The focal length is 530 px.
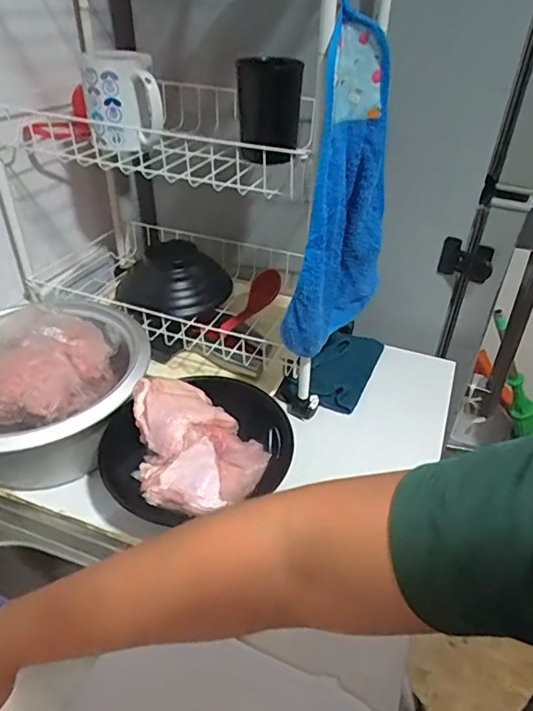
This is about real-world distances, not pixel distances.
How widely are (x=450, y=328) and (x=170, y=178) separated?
477 mm

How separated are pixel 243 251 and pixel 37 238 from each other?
286 millimetres

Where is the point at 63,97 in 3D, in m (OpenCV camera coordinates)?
(-0.271, -0.345, 0.707)

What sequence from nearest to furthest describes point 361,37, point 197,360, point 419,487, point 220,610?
point 419,487
point 220,610
point 361,37
point 197,360

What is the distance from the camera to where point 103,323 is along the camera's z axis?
644mm

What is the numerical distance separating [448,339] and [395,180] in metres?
0.28

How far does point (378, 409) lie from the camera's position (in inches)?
34.14

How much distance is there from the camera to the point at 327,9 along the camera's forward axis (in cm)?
40.1

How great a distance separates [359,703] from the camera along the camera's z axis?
16.61 inches

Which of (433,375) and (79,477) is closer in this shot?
(79,477)

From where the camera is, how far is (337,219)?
19.71 inches

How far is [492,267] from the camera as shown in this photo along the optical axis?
667 mm

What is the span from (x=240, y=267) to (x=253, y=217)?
0.378 ft

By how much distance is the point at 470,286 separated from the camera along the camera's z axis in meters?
0.71

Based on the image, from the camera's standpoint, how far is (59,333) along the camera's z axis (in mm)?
581

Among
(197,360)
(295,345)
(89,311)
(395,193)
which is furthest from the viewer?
(395,193)

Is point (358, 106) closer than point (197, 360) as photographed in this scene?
Yes

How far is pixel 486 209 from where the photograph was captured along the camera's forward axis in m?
0.64

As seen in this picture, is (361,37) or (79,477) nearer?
(361,37)

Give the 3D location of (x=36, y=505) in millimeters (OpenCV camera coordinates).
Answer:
(-245, 160, 575)

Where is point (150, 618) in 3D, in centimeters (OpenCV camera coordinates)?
(-6.9, 15.6, 32.0)

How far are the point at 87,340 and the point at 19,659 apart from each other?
0.34 metres

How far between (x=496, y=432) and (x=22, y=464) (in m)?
1.33
